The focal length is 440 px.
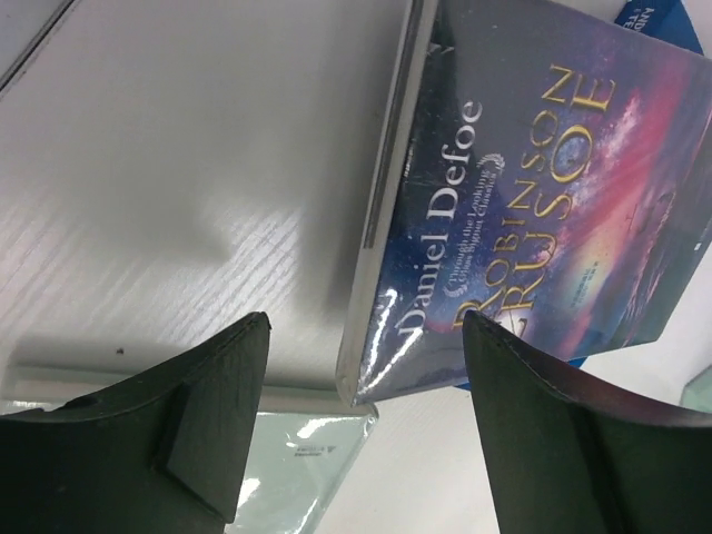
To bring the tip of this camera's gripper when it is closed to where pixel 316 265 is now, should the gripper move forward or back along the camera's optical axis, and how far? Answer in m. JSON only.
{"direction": "forward", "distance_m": 0.031}

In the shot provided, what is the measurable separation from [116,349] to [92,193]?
0.194 ft

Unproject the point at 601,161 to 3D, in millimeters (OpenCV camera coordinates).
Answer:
(94, -42, 170)

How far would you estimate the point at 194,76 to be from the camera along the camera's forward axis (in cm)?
13.0

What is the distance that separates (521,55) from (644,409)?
0.359ft

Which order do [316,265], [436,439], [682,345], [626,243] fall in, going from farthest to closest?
[682,345] > [436,439] > [626,243] > [316,265]

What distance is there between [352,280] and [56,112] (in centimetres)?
11.9

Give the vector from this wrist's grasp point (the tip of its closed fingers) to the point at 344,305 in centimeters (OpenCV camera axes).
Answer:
(-0.9, -0.2, 4.8)

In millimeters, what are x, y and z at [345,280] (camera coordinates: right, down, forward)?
(-7, 6, 191)

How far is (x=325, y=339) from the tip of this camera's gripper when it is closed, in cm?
5.7

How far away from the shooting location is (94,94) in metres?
0.121

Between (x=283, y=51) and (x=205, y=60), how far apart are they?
25 millimetres

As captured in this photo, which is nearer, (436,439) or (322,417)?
(322,417)

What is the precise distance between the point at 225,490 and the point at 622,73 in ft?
0.602

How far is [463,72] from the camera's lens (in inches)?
4.97

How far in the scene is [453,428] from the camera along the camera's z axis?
28.8 centimetres

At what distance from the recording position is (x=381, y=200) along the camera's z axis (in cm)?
14.4

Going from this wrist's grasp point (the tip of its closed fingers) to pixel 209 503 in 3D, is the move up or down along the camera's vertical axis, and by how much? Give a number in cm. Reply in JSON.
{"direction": "down", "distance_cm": 3.3}

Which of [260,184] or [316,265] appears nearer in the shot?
[260,184]

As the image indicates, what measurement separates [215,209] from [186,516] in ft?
0.319

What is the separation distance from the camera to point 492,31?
12.4 cm

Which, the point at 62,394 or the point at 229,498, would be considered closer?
the point at 229,498

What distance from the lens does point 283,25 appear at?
13.5 cm

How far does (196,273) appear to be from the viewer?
158 millimetres

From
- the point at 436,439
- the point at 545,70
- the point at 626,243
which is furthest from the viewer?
the point at 436,439

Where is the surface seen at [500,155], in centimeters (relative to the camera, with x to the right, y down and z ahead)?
(4.6, -3.8, 14.5)

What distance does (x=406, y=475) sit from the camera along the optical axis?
0.947 ft
